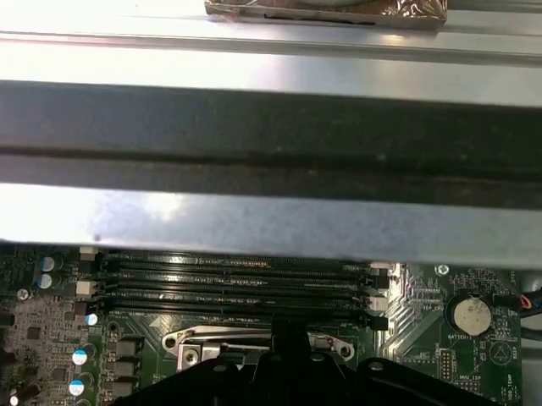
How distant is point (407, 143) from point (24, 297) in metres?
0.21

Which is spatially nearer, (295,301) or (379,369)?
(379,369)

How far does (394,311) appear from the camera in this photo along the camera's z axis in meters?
0.18

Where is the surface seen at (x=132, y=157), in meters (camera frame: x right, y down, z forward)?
(-0.015, -0.006, 0.038)

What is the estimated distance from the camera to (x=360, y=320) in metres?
0.17

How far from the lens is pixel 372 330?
0.18 metres

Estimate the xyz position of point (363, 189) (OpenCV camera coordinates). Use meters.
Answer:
(0.011, -0.002, 0.038)

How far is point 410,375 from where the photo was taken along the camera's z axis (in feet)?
0.33

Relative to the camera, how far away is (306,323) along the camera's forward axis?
0.18 meters

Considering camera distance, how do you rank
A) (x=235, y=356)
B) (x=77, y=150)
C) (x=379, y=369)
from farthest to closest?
1. (x=235, y=356)
2. (x=379, y=369)
3. (x=77, y=150)

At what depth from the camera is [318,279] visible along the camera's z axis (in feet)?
0.59

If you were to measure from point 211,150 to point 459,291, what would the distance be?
0.19m

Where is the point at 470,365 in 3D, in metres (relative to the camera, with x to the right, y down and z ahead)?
(0.109, 0.086, 0.179)

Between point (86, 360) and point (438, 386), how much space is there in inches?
6.64

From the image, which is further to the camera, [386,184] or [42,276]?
[42,276]

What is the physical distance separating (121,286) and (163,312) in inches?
1.04

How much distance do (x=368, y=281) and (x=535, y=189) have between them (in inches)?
5.53

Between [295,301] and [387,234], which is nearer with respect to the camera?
[387,234]

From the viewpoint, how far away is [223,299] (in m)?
0.18

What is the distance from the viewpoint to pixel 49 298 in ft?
0.59

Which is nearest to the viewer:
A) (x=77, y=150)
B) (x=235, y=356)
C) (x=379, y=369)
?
(x=77, y=150)

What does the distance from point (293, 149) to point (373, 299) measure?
14.7cm

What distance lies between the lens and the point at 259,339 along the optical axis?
0.18m
